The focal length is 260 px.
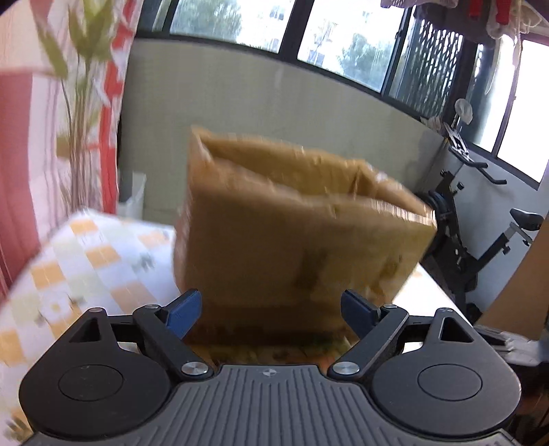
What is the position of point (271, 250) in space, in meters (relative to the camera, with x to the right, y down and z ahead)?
(0.001, 0.015, 0.226)

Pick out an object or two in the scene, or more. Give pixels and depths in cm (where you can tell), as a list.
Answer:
- windows (240, 20)
- exercise bike (489, 253): 103.7 cm
- bench (85, 260): 34.2 cm
- brown cardboard box (294, 219): 21.0 cm

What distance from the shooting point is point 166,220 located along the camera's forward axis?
4.899 ft

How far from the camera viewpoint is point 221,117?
124.9cm

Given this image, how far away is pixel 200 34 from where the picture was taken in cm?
107.7

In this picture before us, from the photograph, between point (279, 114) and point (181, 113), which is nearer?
point (181, 113)

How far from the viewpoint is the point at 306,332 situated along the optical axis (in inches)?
12.52

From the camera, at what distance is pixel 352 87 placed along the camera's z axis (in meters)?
1.30

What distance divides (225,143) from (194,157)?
0.15m

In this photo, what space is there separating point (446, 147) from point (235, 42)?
1653 millimetres

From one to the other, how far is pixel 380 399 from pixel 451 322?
52 millimetres

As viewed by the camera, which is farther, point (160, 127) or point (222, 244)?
point (160, 127)

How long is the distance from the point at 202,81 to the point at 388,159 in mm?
1290

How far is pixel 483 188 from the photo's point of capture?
1254 mm

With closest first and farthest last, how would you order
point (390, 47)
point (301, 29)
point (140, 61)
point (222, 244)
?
point (222, 244)
point (140, 61)
point (301, 29)
point (390, 47)

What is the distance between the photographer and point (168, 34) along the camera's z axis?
3.296 ft

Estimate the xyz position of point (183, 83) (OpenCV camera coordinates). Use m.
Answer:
(-0.450, -0.767, 1.099)

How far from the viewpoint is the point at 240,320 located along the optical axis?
0.27m
